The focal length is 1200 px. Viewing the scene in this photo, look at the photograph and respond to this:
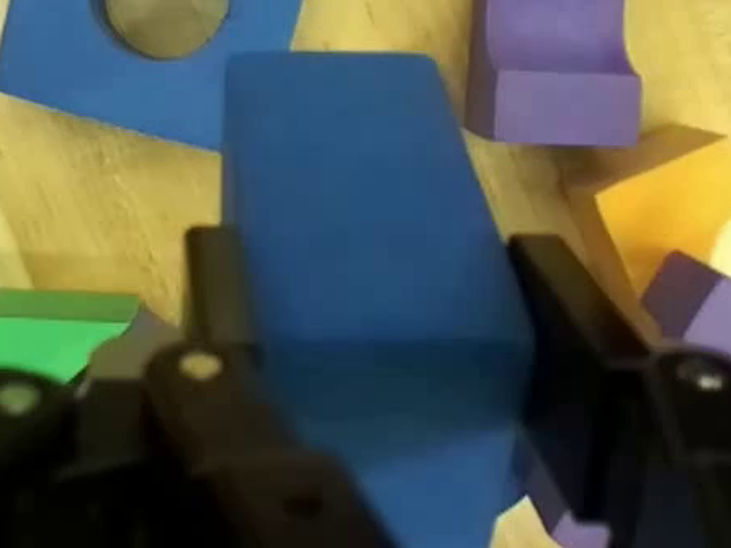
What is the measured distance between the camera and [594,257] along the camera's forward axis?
1.177 feet

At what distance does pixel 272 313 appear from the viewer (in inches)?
6.23

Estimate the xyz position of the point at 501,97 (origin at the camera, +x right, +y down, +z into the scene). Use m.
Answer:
(0.034, -0.046, 0.317)

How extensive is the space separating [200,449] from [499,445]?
0.068 meters

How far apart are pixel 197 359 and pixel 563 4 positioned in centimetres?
22.6

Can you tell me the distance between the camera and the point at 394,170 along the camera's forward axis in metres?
0.186

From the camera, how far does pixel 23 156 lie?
0.346 meters

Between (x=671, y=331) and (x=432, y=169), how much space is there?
0.134 meters

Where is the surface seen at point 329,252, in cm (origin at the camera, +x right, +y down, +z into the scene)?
(-0.5, -0.3, 16.8)

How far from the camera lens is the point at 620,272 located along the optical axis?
0.336 m

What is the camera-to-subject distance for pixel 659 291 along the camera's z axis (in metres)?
0.321

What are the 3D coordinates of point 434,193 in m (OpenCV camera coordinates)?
(0.010, -0.012, 0.182)

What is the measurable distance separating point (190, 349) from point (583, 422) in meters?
0.048

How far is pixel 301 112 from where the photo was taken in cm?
19.9

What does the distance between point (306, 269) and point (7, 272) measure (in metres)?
0.212

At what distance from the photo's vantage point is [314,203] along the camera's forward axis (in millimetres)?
178

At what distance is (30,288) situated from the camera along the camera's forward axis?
0.350 meters
